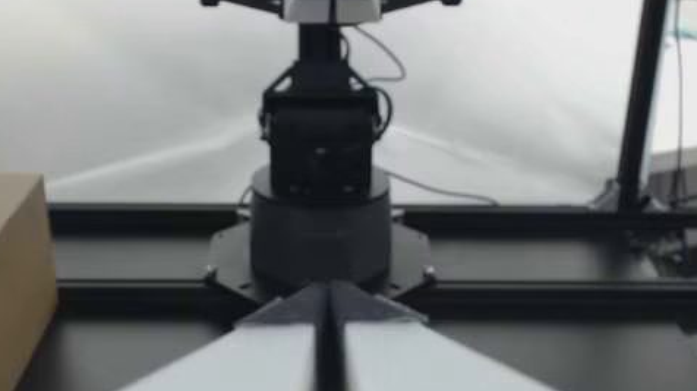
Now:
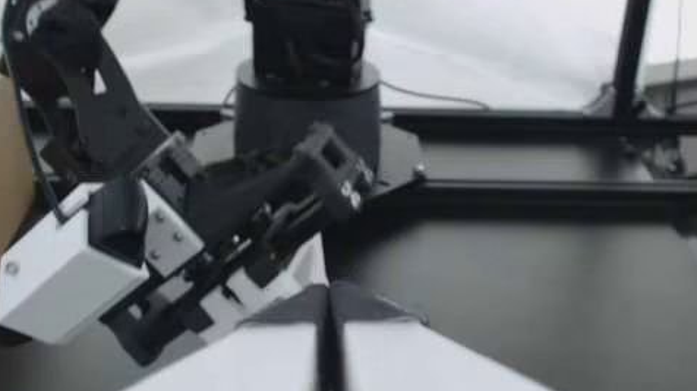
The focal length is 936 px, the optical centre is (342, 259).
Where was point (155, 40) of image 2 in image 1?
[173, 138]
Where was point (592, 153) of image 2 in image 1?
[598, 248]
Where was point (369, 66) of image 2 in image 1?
[380, 172]
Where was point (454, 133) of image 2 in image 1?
[463, 230]
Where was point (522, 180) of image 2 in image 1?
[530, 280]
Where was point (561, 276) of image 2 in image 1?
[570, 379]
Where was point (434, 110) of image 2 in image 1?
[443, 207]
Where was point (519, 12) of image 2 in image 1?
[524, 109]
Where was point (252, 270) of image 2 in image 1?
out of view
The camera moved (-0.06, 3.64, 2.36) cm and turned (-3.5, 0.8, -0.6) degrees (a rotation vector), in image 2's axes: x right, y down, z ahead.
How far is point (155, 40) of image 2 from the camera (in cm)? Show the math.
Same point in image 1: (173, 138)
Lens distortion: small
With the camera's turn undone = (173, 138) rotated by (3.5, -0.8, 0.6) degrees = (159, 77)
Disparity in y = 77 - 40 = 37 px
Pixels from centre = 77 - 259 = -182 px
Depth = (focal length · move down - pixels from centre · move ahead) / disparity = (936 · 3.64 - (-182) · 2.36) / 37 = (3407.04 - (-429.52)) / 37 = 3836.56 / 37 = 103.7 cm
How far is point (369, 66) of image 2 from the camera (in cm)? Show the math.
Same point in image 1: (380, 172)
Lens distortion: small
With the camera's turn undone = (380, 172) rotated by (3.5, -0.8, 0.6) degrees = (368, 114)
Disparity in y = 114 - 66 = 48 px
Pixels from centre = 114 - 259 = -145 px
Depth = (focal length · move down - pixels from centre · move ahead) / disparity = (936 · 3.64 - (-145) · 2.36) / 48 = (3407.04 - (-342.2)) / 48 = 3749.24 / 48 = 78.1 cm
